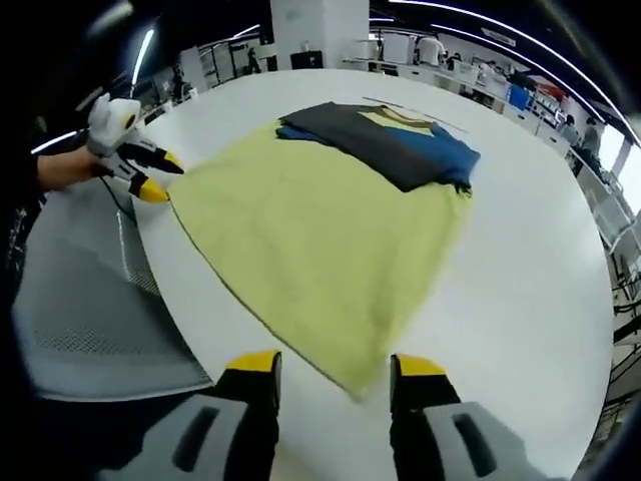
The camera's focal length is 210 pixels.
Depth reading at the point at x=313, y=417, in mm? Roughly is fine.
101 mm.

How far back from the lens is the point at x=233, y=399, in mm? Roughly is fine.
61 mm.

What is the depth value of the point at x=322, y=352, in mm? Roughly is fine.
123 mm.

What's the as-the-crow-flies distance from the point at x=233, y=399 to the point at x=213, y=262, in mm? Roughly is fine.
132 mm.

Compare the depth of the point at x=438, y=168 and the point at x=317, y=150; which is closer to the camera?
The point at x=438, y=168.

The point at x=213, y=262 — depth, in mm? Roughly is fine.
164 mm.

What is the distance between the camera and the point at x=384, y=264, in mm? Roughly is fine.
157 mm.

